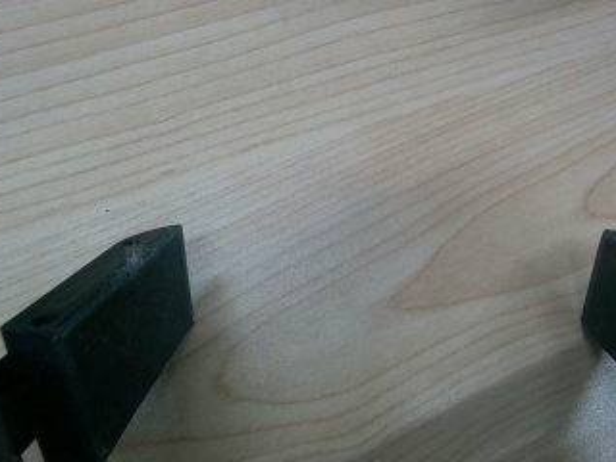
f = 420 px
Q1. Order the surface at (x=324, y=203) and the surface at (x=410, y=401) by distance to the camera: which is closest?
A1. The surface at (x=410, y=401) is closer.

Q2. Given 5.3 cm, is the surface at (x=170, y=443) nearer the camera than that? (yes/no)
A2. No.

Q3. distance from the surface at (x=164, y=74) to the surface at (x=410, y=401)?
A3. It comes to 11.9 cm.

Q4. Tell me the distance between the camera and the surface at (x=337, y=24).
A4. About 14.0 cm from the camera.

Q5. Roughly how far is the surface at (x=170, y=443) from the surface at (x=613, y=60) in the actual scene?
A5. Roughly 16.5 cm.

